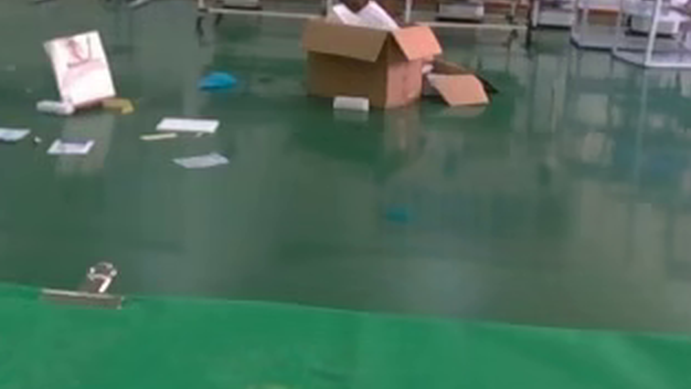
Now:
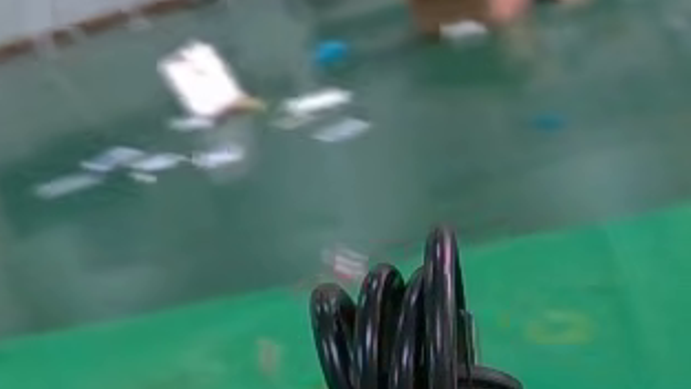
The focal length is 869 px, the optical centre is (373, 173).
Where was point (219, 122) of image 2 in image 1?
[80, 113]
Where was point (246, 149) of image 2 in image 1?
[98, 147]
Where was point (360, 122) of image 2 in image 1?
[223, 158]
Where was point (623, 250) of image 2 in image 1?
[368, 346]
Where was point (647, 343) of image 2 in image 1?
out of view
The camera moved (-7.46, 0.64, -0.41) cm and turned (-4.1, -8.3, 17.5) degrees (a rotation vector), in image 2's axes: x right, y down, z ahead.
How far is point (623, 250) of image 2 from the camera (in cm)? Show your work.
In image 1: (368, 346)
Lens distortion: small
Without the rotation = (368, 346) rotated by (4.1, 8.3, -17.5) degrees = (535, 259)
Disparity in x = 535 - 623 = -88 px
Pixels from centre = 535 - 373 = 162 px
Depth = (focal length * move right - pixels from centre * move ahead) / disparity = (869 * (-7.46) - 162 * (-0.41)) / (-88) = (-6482.74 - (-66.42)) / (-88) = -6416.32 / (-88) = 72.9 cm
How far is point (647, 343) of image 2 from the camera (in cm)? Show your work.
In image 1: out of view, so can't triangulate
Estimated depth: about 59.8 cm
